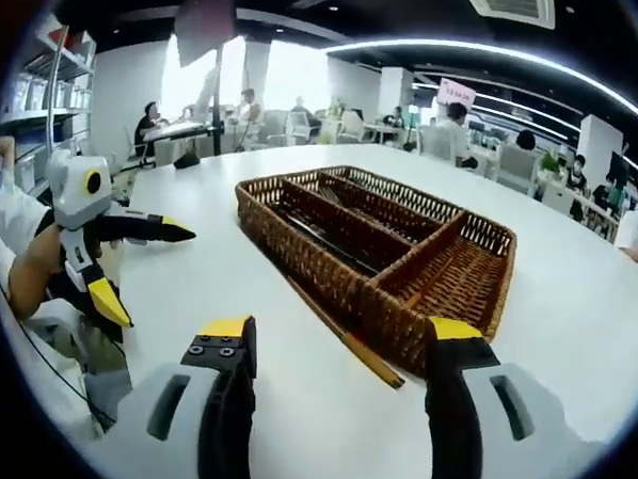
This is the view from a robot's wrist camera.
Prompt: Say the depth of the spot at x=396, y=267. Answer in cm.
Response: 18.0 centimetres

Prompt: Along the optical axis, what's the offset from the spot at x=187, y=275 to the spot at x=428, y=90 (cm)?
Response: 359.6 centimetres

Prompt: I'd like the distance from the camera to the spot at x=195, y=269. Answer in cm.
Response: 22.9 centimetres

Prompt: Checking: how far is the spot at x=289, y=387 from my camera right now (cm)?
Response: 13.4 centimetres

